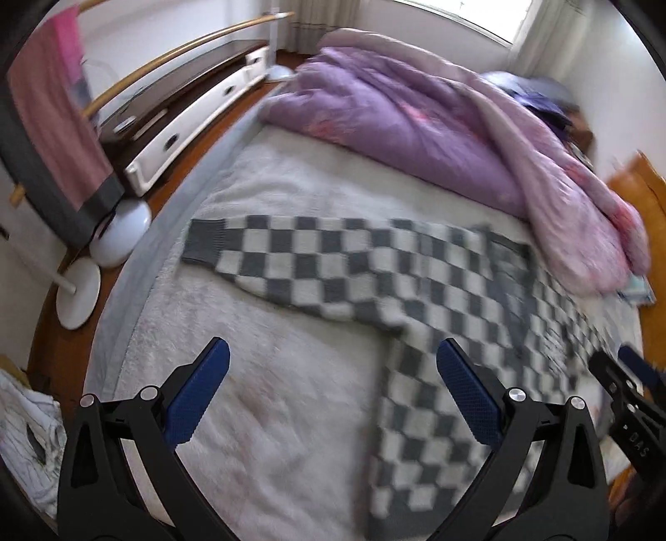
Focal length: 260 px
depth of pixel column 292, row 344 (meters) = 0.36
pixel column 125, row 346 depth value (meters) = 0.30
direct distance pixel column 234, row 405–pixel column 125, row 346 (meters) = 0.21
pixel column 155, row 171 vs pixel column 153, row 254 depth delta (meters) = 0.58
